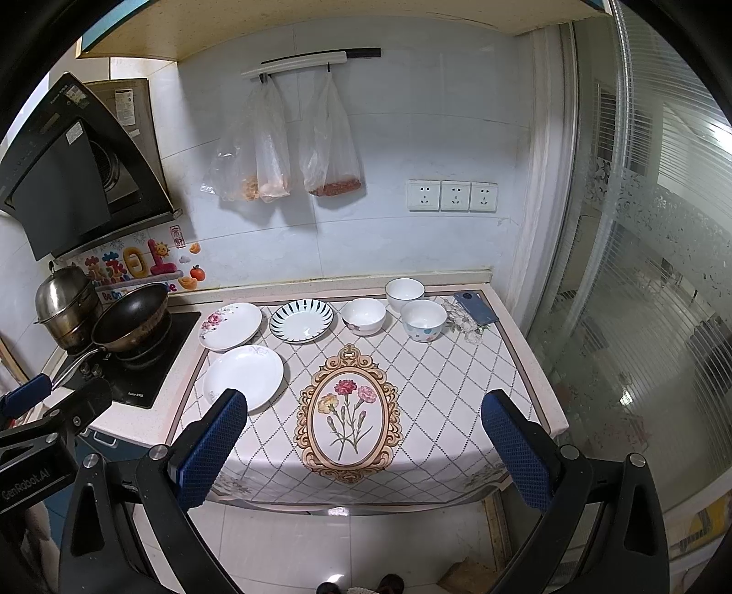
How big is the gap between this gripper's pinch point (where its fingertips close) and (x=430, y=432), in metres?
0.449

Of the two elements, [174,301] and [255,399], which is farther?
[174,301]

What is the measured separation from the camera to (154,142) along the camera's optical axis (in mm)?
528

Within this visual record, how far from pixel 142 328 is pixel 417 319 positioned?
756 mm

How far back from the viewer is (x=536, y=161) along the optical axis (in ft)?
1.787

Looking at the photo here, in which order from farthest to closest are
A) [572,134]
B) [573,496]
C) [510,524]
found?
[510,524]
[572,134]
[573,496]

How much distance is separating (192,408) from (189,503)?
2.096 ft

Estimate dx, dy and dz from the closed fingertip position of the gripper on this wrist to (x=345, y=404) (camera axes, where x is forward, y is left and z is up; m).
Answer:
(0.448, 0.044, -0.159)

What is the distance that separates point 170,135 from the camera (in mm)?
536

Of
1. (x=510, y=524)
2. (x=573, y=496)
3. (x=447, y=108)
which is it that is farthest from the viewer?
(x=510, y=524)

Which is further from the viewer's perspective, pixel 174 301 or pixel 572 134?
pixel 174 301

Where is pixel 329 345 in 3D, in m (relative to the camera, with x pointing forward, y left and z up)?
(0.716, 0.092, -0.085)

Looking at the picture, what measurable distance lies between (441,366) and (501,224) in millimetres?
493

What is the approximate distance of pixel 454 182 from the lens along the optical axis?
2.287ft

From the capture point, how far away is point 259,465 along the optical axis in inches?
18.61

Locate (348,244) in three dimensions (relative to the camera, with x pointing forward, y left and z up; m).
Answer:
(0.817, 0.050, 0.202)

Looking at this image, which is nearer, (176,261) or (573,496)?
(573,496)

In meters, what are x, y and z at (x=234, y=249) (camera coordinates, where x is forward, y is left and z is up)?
(0.802, 0.408, 0.196)

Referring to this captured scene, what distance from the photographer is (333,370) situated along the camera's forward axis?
0.651 m

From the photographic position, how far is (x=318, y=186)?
654mm

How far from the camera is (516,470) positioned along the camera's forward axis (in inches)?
3.12

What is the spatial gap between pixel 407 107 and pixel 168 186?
0.718m

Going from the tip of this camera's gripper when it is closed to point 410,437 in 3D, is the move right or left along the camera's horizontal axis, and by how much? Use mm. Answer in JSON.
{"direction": "right", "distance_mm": 87}

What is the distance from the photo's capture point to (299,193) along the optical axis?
705mm

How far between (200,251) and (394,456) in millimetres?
817

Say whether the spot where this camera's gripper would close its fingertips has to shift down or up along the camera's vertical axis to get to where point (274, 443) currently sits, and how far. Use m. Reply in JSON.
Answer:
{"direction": "down", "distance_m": 0.228}

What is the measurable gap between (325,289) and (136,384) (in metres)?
0.675
